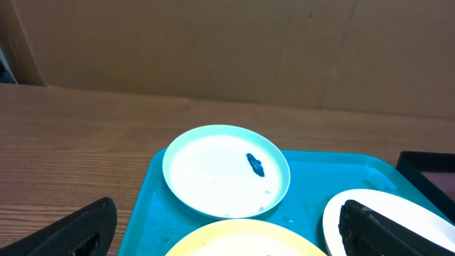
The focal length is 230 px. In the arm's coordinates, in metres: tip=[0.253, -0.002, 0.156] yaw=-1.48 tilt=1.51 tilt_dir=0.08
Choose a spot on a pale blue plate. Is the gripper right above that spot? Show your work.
Pale blue plate: at (226, 171)
Going straight down, the gripper lands: below the picture
Gap right in the picture ≈ 0.014 m
Gap up in the picture ≈ 0.209 m
Picture right, in the arm's axes = (cos(yaw), sin(yaw)) = (cos(-1.48), sin(-1.48)) = (0.091, -0.996)
Picture up, in the arm's axes = (-sin(yaw), cos(yaw)) = (0.996, 0.091)
Move = gap right × picture right + gap up × picture up = 0.014 × (0.091, -0.996) + 0.209 × (0.996, 0.091) = (0.209, 0.005) m
Target = tip + move = (0.253, -0.002) + (0.209, 0.005) = (0.462, 0.003) m
Length of the move = √(0.209² + 0.005²) = 0.209 m
Lined up (within 0.02 m)? 0.209 ≥ 0.02, so no
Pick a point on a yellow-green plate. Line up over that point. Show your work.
Yellow-green plate: at (242, 242)
Going straight down, the gripper lands: below the picture
Gap right in the picture ≈ 0.034 m
Gap up in the picture ≈ 0.093 m
Picture right, in the arm's axes = (cos(yaw), sin(yaw)) = (cos(-1.48), sin(-1.48)) = (0.091, -0.996)
Picture up, in the arm's axes = (-sin(yaw), cos(yaw)) = (0.996, 0.091)
Move = gap right × picture right + gap up × picture up = 0.034 × (0.091, -0.996) + 0.093 × (0.996, 0.091) = (0.096, -0.025) m
Target = tip + move = (0.253, -0.002) + (0.096, -0.025) = (0.349, -0.027) m
Length of the move = √(0.096² + (-0.025)²) = 0.099 m
Already lined up (within 0.02 m)? 0.099 ≥ 0.02, so no
